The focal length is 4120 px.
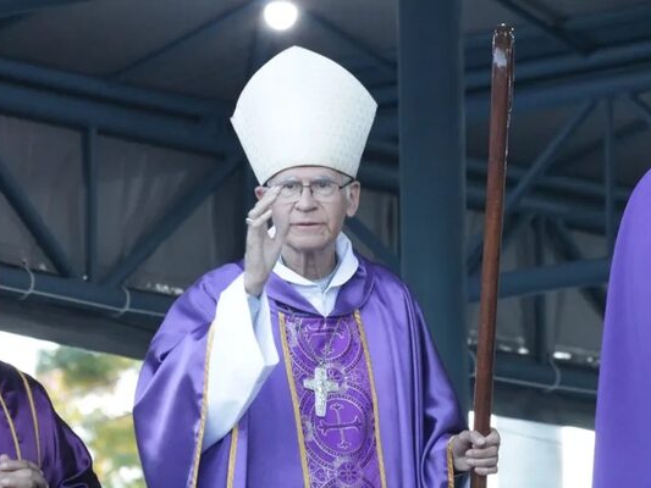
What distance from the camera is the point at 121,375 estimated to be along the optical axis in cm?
3867

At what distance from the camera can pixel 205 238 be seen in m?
23.1

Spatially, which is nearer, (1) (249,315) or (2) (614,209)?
(1) (249,315)

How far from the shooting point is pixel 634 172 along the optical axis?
80.4ft

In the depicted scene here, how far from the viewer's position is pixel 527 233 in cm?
2552

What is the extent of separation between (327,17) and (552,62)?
3.94 feet

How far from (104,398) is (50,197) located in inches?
692

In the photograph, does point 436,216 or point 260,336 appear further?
point 436,216

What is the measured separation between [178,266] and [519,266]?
3291 millimetres

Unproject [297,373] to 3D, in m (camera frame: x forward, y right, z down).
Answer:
(9.95, -0.07, 0.31)

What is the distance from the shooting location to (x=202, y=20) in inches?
801

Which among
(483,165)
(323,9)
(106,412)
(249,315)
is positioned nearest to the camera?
(249,315)

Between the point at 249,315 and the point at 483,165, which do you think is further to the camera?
the point at 483,165

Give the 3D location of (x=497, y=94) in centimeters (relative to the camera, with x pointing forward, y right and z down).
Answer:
(860, 36, -31)

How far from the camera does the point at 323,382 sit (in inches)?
391

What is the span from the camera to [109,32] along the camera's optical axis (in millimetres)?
20530

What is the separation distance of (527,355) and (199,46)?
17.4ft

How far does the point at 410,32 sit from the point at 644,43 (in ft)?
12.3

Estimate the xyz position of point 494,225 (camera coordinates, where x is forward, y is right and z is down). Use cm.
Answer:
(877, 36, -4)

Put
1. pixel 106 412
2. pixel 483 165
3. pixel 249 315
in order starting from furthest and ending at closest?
pixel 106 412
pixel 483 165
pixel 249 315

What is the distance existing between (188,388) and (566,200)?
51.9 feet

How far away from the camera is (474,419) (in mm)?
9223

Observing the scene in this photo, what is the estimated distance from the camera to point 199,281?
32.8 feet
